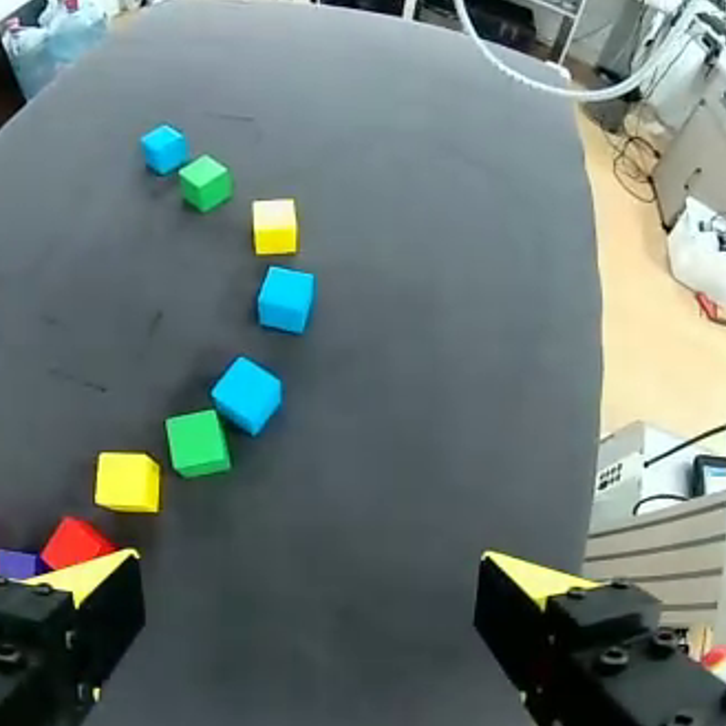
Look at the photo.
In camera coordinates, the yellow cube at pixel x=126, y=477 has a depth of 245 mm.
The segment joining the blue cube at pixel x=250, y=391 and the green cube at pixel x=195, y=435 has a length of 41 mm.
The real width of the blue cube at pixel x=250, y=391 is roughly 35 mm.
